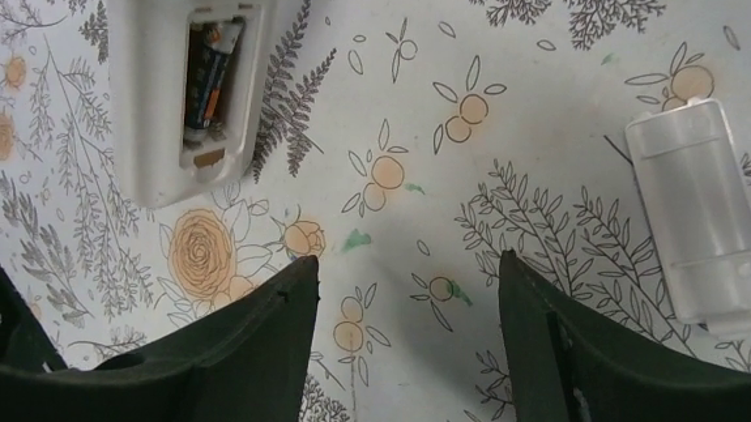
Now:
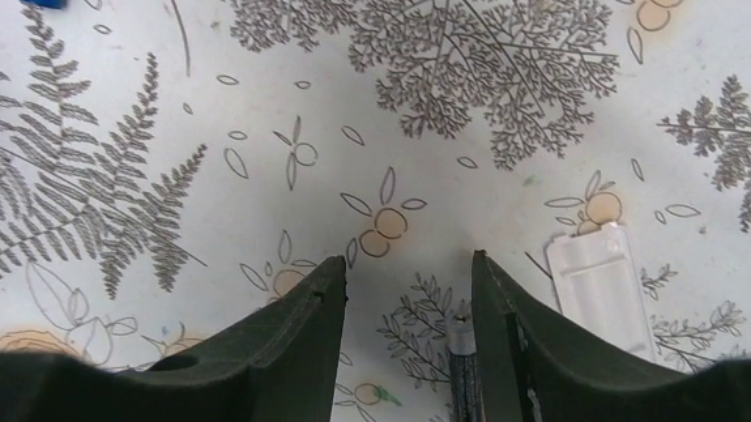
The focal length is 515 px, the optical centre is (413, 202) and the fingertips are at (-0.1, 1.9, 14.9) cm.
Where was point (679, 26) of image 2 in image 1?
out of view
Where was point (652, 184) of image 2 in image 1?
out of view
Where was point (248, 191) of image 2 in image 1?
[362, 85]
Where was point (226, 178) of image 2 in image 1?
[347, 75]
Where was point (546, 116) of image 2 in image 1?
out of view
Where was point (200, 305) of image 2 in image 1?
[315, 189]
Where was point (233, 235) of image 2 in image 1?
[346, 125]
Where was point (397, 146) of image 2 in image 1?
[483, 36]
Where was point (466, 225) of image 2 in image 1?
[544, 108]
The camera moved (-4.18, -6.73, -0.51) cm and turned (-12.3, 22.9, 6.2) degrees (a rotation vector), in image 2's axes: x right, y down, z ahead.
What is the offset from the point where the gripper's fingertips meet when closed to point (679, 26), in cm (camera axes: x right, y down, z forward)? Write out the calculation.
In image 1: out of view, so can't triangulate
Estimated depth ≈ 13.1 cm
Right of the camera = (x − centre x) × depth / focal length = (679 − 413) × 13.1 / 515 = 6.8 cm
Down from the camera = (y − centre y) × depth / focal length = (26 − 202) × 13.1 / 515 = -4.5 cm
Offset = (right, down, depth) − fingertips = (6.8, -4.5, 13.1) − (-0.1, 1.9, 14.9) = (6.9, -6.4, -1.8) cm
Between the fingers? no
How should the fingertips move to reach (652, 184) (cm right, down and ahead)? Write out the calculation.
In image 1: out of view, so can't triangulate
Estimated depth ≈ 14.2 cm
Right of the camera = (x − centre x) × depth / focal length = (652 − 413) × 14.2 / 515 = 6.6 cm
Down from the camera = (y − centre y) × depth / focal length = (184 − 202) × 14.2 / 515 = -0.5 cm
Offset = (right, down, depth) − fingertips = (6.6, -0.5, 14.2) − (-0.1, 1.9, 14.9) = (6.7, -2.4, -0.7) cm
Between the fingers? no
